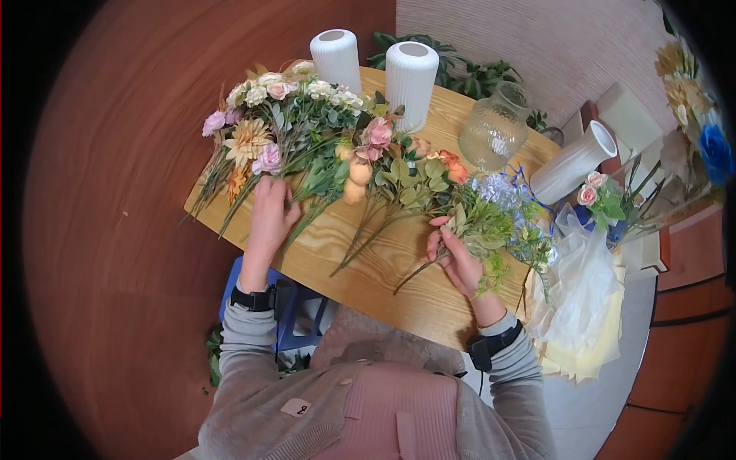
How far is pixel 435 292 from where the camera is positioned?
1.345 ft

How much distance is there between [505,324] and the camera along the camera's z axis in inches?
12.92

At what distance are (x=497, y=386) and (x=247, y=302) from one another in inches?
17.80

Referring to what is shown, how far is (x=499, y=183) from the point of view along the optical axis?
319mm

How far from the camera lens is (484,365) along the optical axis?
326mm

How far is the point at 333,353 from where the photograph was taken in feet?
1.576

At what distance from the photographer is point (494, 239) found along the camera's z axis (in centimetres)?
31.6

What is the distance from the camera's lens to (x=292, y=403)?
0.193m

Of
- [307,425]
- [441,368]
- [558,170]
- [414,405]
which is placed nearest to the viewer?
[307,425]

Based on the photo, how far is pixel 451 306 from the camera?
15.79 inches

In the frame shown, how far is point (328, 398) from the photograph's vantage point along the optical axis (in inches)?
8.02

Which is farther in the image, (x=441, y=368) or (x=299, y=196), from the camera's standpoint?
(x=441, y=368)

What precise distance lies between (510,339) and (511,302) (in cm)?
10.3

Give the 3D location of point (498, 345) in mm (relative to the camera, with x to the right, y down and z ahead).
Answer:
(190, 187, 322)

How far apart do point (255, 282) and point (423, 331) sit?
300mm

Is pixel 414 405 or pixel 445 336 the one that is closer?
pixel 414 405

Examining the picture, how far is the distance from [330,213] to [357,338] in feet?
0.983

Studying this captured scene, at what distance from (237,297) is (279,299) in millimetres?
77

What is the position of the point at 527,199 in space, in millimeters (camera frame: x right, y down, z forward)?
(213, -48, 299)

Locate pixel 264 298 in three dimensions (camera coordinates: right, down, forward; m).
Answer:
(-0.198, 0.111, 0.345)

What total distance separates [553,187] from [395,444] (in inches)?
20.45

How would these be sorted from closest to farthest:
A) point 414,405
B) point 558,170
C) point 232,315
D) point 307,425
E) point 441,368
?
1. point 307,425
2. point 414,405
3. point 232,315
4. point 558,170
5. point 441,368

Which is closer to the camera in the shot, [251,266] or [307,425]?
[307,425]
